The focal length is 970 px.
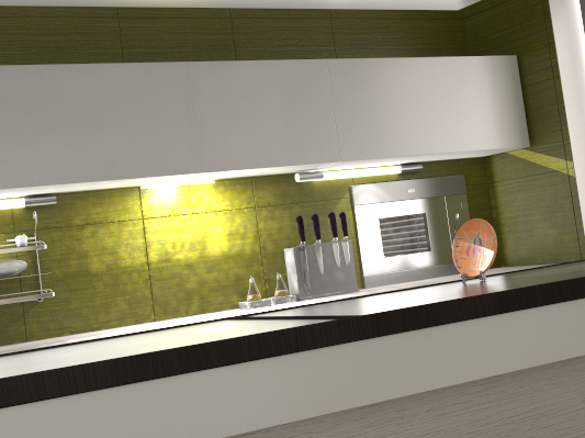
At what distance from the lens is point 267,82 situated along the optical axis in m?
3.86

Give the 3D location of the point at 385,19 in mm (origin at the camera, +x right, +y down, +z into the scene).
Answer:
(442, -949, 4617)

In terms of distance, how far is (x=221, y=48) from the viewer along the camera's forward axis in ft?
13.6

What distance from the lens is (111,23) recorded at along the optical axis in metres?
3.90

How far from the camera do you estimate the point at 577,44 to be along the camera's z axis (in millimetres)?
4456

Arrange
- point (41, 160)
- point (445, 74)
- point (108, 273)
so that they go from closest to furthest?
point (41, 160)
point (108, 273)
point (445, 74)

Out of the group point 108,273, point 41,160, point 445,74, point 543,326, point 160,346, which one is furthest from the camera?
point 445,74

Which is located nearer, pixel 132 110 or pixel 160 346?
pixel 160 346

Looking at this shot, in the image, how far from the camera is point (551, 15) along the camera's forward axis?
439 centimetres

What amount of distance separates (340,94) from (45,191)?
4.19ft

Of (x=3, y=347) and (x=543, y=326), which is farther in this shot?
(x=3, y=347)

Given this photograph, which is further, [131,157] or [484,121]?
[484,121]

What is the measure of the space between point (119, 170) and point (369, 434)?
153 centimetres

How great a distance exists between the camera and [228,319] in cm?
270

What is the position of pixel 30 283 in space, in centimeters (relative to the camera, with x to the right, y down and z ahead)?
(-99, 24, 364)

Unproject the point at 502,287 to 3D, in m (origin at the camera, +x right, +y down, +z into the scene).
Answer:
(0.56, 0.18, 2.64)

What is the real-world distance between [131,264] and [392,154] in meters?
1.19

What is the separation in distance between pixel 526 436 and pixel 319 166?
1.70 m

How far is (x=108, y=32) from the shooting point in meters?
3.89

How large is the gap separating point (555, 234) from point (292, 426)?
252 centimetres

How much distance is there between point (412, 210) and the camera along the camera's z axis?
180 inches

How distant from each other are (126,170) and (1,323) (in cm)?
74

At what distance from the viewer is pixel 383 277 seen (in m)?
4.45
